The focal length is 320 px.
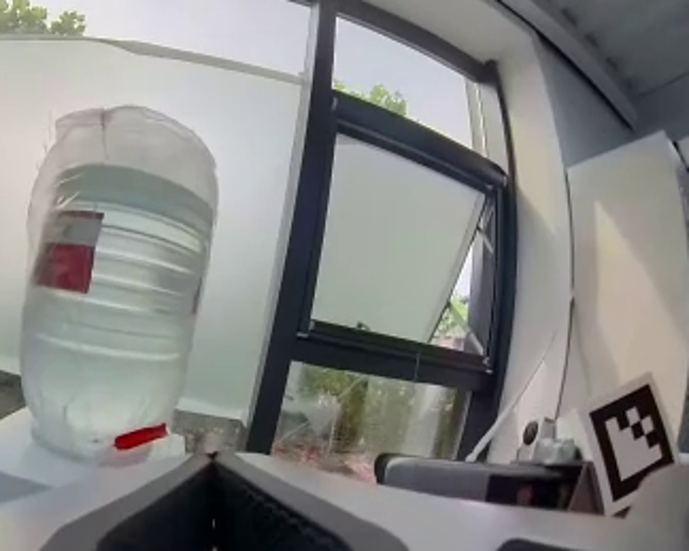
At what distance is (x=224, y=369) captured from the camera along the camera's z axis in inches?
34.21

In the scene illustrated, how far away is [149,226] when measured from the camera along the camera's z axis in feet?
1.06

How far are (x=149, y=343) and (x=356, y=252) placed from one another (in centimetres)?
89.1

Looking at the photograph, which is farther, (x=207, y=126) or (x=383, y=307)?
(x=383, y=307)

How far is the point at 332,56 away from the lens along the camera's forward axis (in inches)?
44.28

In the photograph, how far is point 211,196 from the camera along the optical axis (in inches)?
16.94

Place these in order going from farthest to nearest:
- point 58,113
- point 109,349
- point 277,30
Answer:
point 277,30 > point 58,113 > point 109,349

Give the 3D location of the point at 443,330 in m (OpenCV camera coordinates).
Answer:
(0.413, 0.220, 1.391)

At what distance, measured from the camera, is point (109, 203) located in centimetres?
29.1

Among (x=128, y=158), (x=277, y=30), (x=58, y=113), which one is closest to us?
(x=128, y=158)

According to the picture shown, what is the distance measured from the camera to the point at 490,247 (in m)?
1.46

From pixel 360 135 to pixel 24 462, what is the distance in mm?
1304

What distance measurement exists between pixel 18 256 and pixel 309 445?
45.55 inches

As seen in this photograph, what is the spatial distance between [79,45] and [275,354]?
4.266 ft

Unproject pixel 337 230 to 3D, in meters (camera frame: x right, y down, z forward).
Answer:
(-0.022, -0.152, 1.129)

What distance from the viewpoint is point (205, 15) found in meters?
1.01

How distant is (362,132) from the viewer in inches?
47.16

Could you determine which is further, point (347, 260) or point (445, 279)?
point (445, 279)

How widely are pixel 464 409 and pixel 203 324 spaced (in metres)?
1.13

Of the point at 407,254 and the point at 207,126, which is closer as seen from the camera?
the point at 207,126

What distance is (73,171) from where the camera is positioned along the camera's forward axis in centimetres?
28.2

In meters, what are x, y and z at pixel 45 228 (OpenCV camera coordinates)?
(-0.350, -0.068, 0.273)

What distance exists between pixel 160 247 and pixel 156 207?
0.05m
